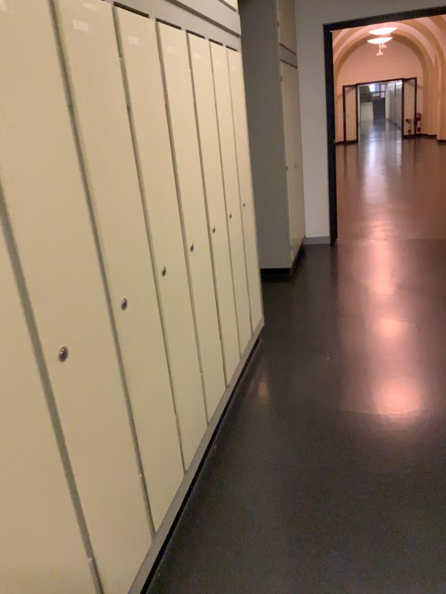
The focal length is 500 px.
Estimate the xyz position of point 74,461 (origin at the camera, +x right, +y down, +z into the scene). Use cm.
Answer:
(-35, 40, 116)

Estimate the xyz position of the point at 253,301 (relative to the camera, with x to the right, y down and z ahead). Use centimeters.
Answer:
(19, 7, 307)

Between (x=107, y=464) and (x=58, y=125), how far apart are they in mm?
856

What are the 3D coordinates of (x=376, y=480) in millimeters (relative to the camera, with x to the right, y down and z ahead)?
(618, 761, 1989)

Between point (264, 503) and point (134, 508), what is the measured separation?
649mm

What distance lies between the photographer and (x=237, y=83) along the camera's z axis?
2.73m

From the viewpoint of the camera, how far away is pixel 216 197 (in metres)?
2.33

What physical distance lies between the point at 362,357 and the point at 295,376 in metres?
0.45

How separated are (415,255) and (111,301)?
4.11 metres

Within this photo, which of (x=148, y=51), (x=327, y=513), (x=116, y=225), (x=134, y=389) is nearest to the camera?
(x=116, y=225)

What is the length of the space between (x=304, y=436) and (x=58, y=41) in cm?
188

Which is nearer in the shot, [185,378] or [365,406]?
[185,378]

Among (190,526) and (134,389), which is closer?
(134,389)

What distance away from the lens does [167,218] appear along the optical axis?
1753mm

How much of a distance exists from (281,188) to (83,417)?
145 inches

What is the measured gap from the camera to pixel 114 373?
136cm

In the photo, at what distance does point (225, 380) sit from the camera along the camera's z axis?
2.49 metres

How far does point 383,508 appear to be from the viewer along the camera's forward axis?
1.85 meters

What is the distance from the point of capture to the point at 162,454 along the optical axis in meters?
1.69

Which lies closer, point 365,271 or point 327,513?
point 327,513

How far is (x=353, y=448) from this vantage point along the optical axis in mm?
2193

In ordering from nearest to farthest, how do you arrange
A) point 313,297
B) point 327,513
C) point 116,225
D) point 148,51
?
point 116,225 < point 148,51 < point 327,513 < point 313,297

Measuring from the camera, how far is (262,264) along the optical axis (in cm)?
470
